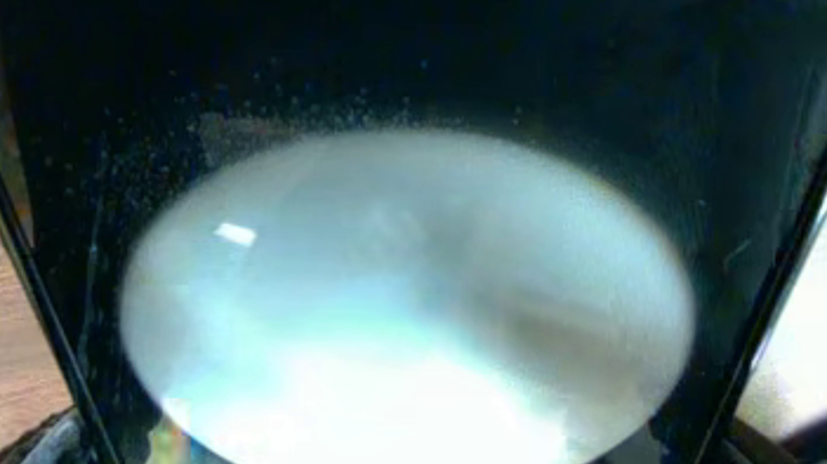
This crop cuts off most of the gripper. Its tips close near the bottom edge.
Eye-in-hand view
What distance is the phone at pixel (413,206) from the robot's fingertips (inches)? 1.7 in
